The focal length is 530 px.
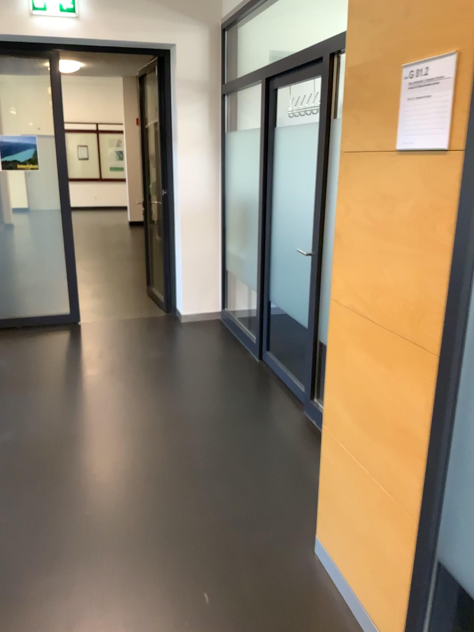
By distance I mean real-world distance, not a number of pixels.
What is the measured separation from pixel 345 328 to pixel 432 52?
0.85 meters

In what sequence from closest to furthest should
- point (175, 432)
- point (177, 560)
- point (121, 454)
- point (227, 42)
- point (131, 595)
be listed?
point (131, 595) < point (177, 560) < point (121, 454) < point (175, 432) < point (227, 42)

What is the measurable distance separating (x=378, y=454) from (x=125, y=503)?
4.37 ft

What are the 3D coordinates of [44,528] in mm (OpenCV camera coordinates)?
(-827, 946, 2287)

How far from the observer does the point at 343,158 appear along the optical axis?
1686 millimetres

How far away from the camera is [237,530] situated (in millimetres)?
2291

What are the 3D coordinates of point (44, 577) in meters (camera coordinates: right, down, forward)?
(-0.73, 1.03, 2.02)

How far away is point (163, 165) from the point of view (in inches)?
193

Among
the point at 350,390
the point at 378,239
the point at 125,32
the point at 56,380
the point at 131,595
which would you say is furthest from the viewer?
the point at 125,32

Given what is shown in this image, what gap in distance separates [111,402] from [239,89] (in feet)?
9.80

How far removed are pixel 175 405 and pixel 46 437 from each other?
810 mm

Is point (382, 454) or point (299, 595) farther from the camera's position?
point (299, 595)

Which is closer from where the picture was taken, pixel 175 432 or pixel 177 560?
pixel 177 560

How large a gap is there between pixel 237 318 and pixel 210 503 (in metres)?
2.62

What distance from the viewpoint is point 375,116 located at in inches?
60.0

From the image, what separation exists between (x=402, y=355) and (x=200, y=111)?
382 cm

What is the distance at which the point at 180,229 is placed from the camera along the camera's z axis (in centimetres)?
489

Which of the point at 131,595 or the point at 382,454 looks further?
the point at 131,595

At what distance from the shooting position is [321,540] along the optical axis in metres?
2.12

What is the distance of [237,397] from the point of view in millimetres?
3564

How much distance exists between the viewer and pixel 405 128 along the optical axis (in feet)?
4.50

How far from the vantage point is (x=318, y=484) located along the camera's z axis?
2092mm

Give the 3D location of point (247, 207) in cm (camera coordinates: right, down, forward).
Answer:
(10, -95, 494)
